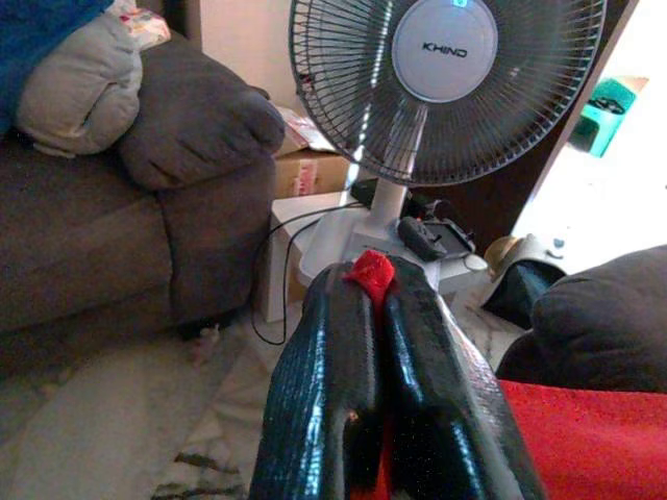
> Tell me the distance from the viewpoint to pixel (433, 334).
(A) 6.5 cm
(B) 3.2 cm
(A)
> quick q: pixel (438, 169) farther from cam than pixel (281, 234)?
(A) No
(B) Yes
(A)
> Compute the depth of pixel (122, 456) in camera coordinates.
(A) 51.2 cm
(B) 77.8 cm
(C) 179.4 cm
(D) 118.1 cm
(B)
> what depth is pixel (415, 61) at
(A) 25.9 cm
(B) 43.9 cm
(B)
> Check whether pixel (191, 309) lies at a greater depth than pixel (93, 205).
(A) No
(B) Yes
(B)
